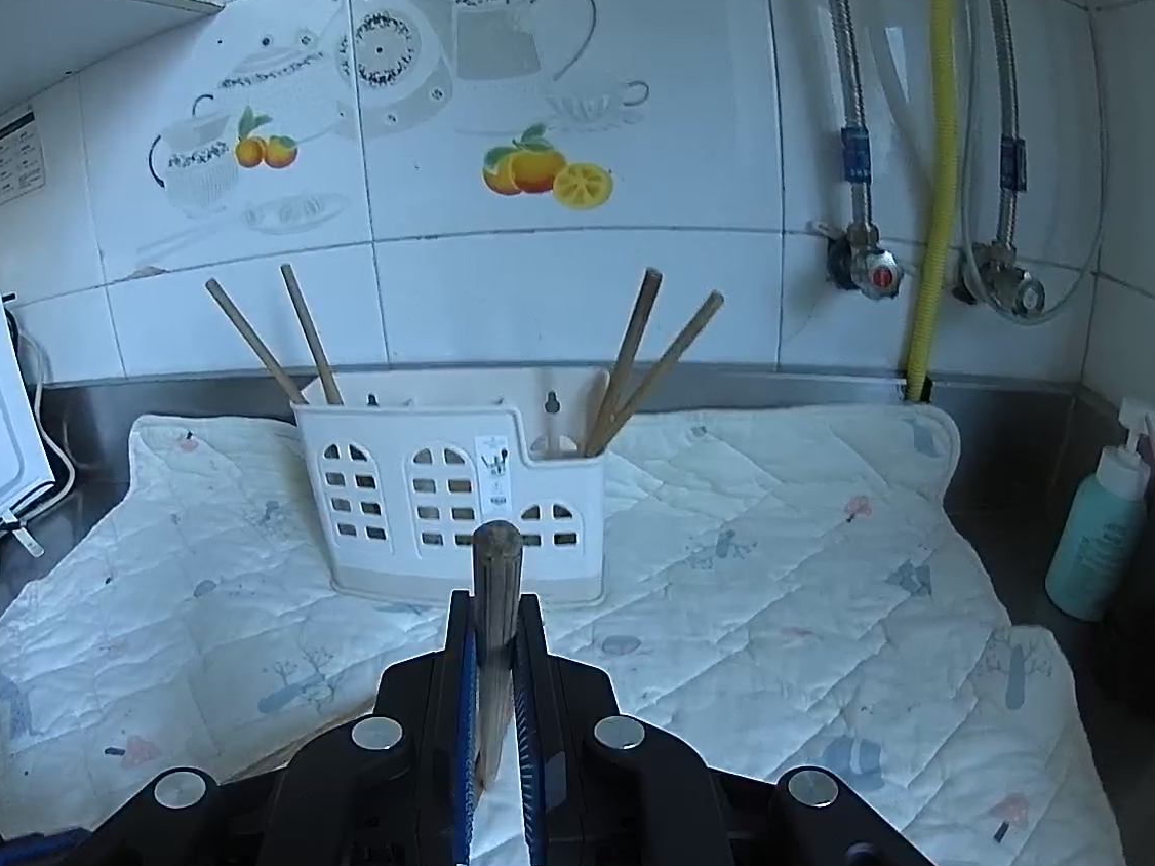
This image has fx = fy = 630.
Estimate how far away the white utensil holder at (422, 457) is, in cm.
40.6
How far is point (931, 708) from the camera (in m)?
0.265
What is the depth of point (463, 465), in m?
0.370
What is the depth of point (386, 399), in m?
0.428
